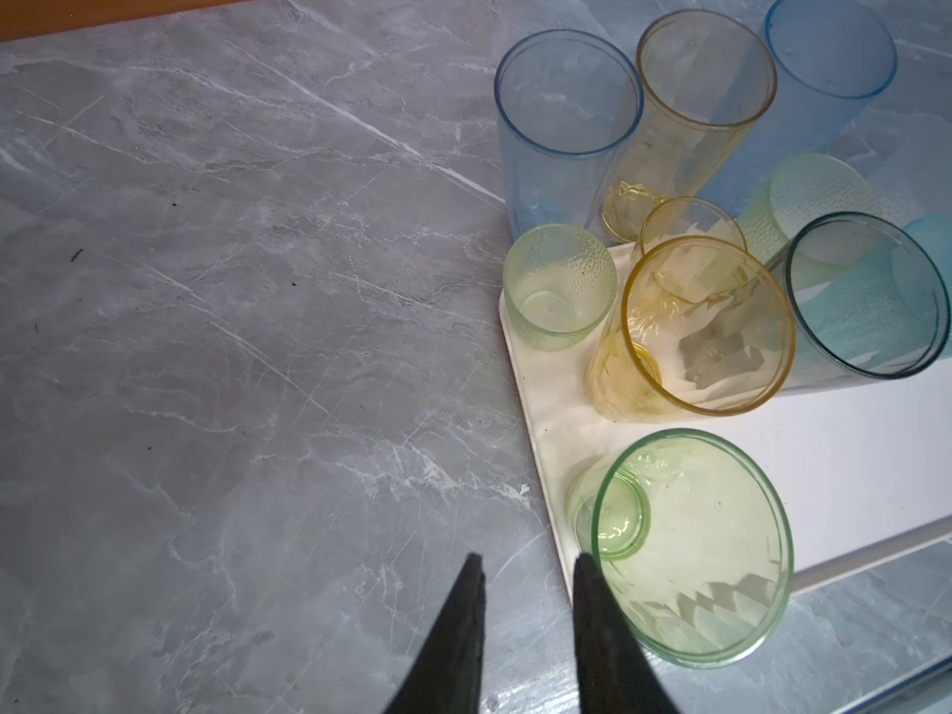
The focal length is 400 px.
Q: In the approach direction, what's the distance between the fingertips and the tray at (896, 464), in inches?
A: 7.1 in.
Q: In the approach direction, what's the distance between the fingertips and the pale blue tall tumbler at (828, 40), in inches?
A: 10.4 in.
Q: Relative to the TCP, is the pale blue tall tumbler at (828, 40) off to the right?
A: yes
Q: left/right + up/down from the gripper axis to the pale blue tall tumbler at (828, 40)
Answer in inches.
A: Move the gripper 8.0 in to the right and 5.5 in up.
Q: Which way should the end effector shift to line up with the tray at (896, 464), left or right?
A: The tray at (896, 464)? right.
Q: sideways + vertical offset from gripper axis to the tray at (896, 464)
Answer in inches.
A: Aligning the claw with the tray at (896, 464) in the gripper's frame takes 11.6 in to the right and 5.2 in down.
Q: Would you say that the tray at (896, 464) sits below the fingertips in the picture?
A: No.
